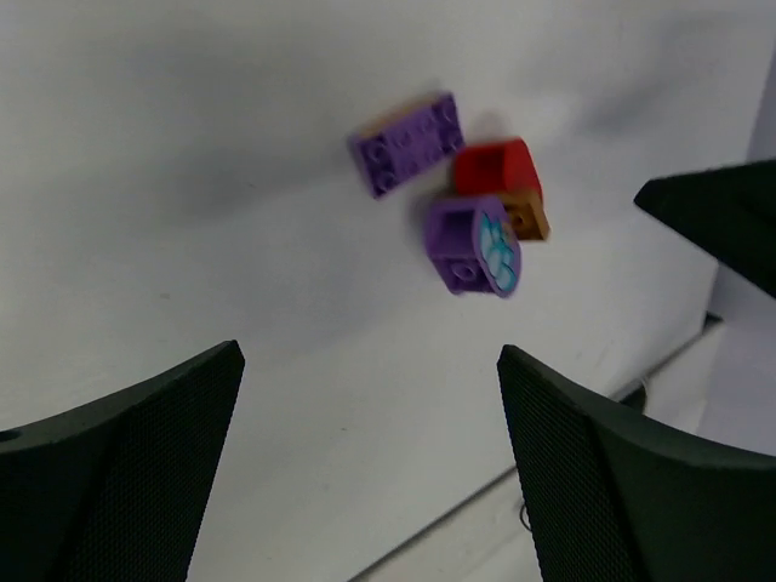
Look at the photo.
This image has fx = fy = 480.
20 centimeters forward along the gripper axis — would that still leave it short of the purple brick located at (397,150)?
Nope
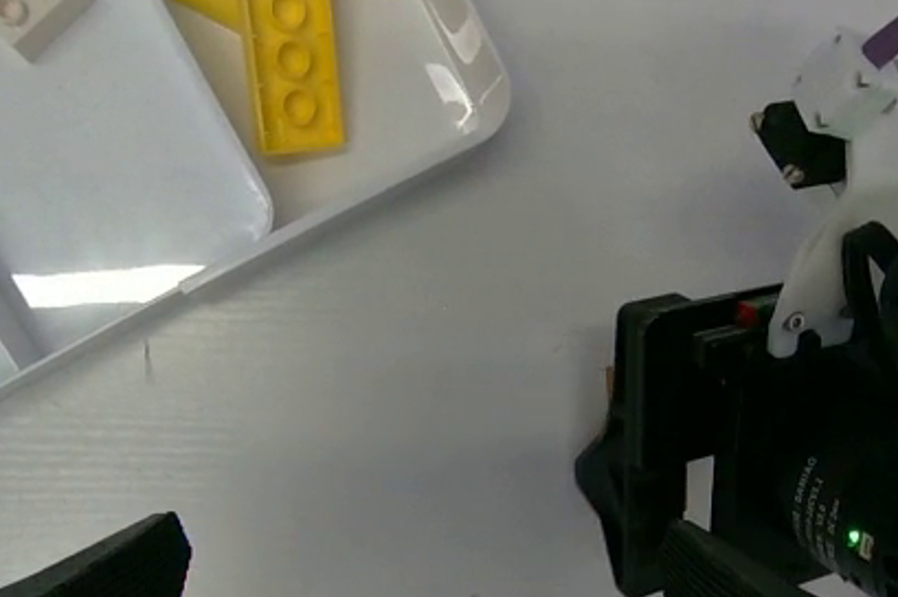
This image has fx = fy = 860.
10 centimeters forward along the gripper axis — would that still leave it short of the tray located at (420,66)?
Yep
